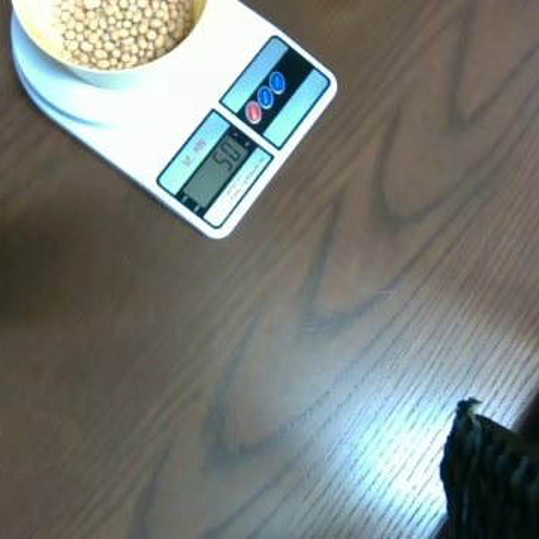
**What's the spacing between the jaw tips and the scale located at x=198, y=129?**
~28.1 centimetres

